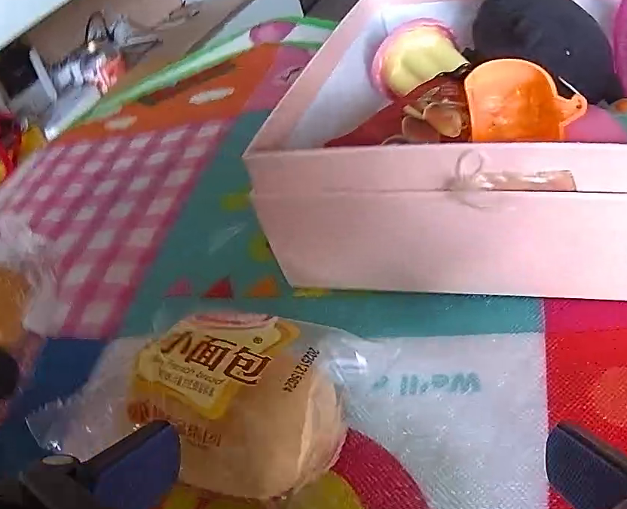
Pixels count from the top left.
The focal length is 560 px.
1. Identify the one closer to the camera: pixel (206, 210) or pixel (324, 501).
pixel (324, 501)
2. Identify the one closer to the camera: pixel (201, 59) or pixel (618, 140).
pixel (618, 140)
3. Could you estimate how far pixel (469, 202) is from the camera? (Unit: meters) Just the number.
0.181
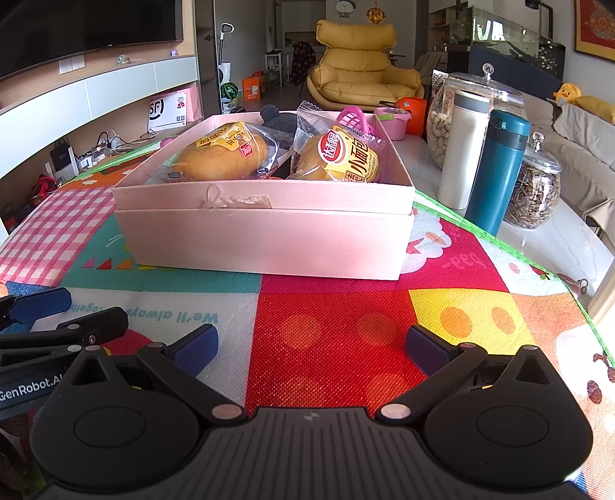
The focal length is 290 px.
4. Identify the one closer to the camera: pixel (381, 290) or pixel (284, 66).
pixel (381, 290)
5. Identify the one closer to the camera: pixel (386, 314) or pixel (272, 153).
pixel (386, 314)
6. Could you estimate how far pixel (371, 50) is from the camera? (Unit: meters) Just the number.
1.817
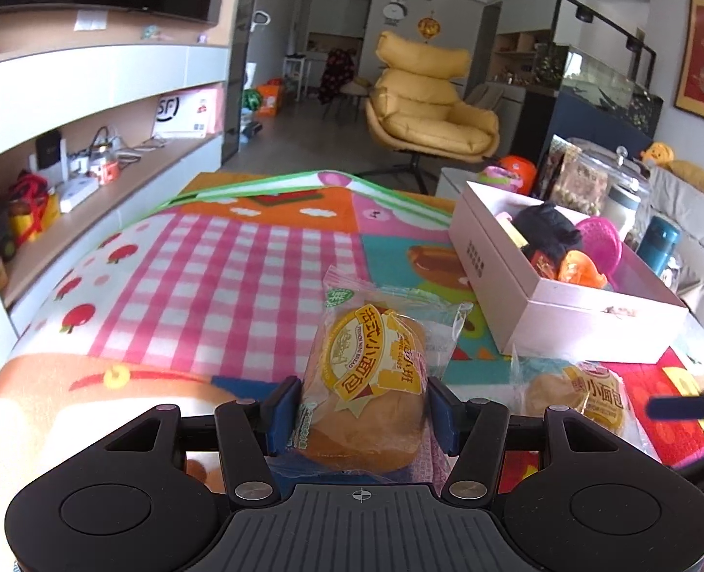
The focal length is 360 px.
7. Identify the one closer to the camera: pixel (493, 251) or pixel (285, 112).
pixel (493, 251)
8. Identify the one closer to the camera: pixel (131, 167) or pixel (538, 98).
pixel (131, 167)
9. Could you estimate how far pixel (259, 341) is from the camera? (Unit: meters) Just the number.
0.225
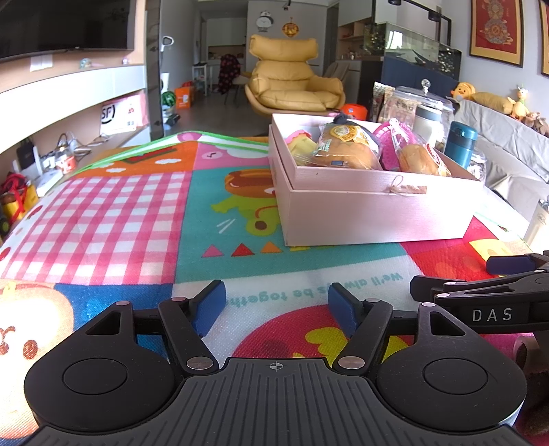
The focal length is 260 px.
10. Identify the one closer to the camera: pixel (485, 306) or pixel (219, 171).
pixel (485, 306)
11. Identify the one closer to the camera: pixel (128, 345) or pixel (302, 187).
pixel (128, 345)
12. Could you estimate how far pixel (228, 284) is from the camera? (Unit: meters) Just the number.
0.172
